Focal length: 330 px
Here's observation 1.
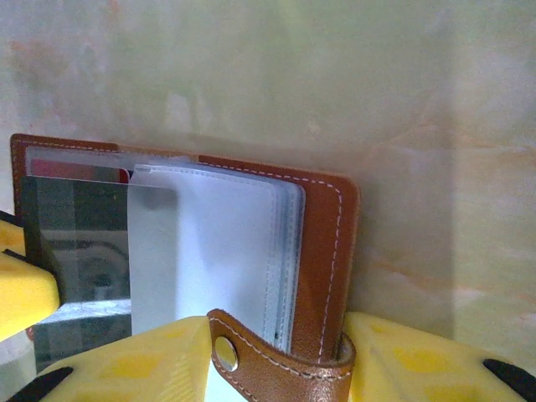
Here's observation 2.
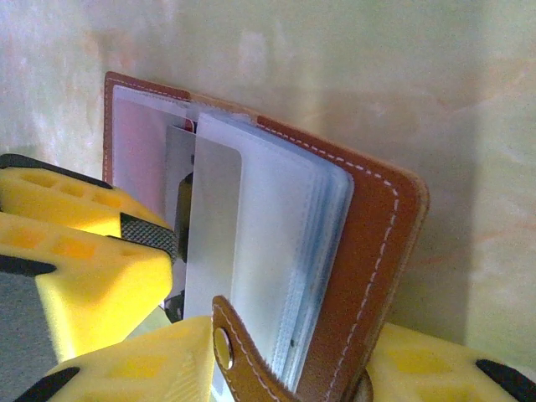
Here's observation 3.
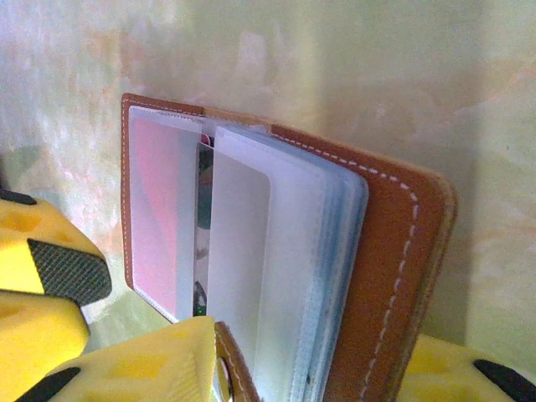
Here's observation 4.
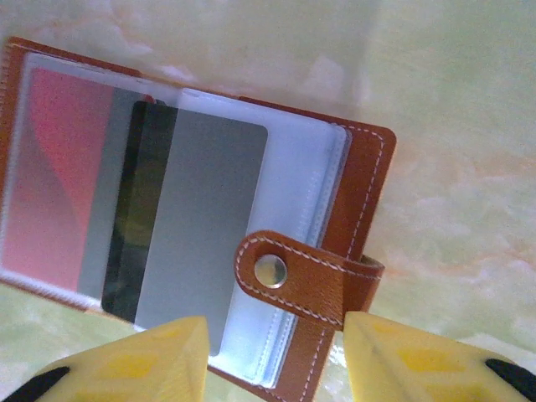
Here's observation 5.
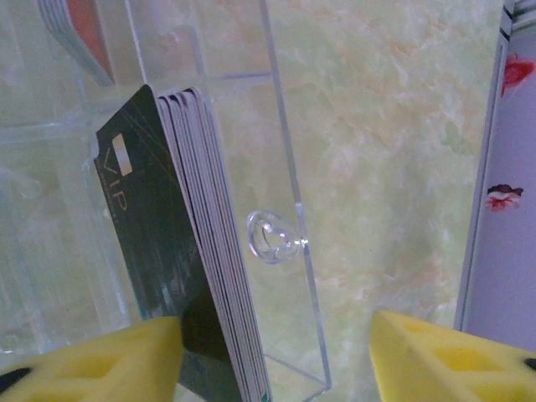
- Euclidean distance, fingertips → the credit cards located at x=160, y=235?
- Something like 4.2 cm.
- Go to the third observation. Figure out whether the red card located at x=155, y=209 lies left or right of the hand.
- Left!
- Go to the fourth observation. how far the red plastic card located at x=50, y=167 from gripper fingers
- About 11.0 cm from the red plastic card located at x=50, y=167.
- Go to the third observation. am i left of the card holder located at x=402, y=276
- yes
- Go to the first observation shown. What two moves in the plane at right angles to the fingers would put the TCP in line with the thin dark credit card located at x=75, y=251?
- The move is 7.0 cm to the left and 0.9 cm up.
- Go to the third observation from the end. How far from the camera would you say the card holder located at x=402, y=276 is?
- Close to 5.8 cm.
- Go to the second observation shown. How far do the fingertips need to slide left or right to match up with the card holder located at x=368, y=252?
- That's 1.8 cm to the right.
